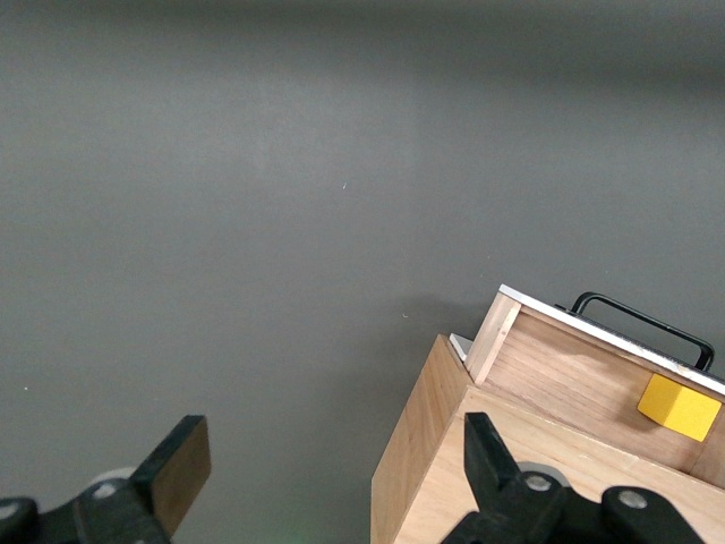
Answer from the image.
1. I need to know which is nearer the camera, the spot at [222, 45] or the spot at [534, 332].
spot at [534, 332]
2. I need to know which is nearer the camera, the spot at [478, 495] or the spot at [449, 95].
spot at [478, 495]
